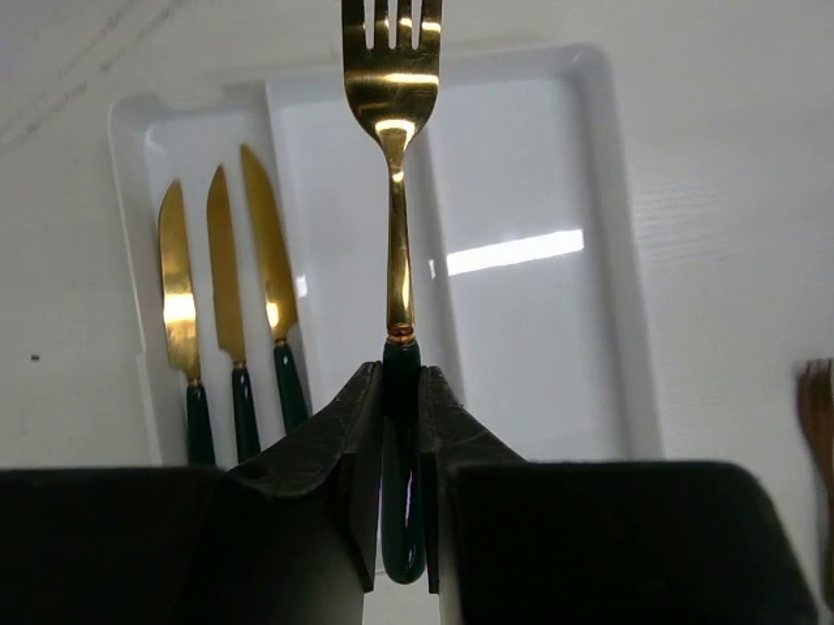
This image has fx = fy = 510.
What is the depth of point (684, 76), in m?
0.312
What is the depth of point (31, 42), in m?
0.284
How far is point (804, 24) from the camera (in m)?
0.317
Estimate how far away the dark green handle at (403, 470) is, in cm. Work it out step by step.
Actual span ≈ 6.4 cm
Opposite edges: (403, 345), (403, 583)
Span in pixels = 583 - 345 = 238 px
Distance = focal length · actual span / span in pixels = 510 · 6.4 / 238 = 13.7 cm
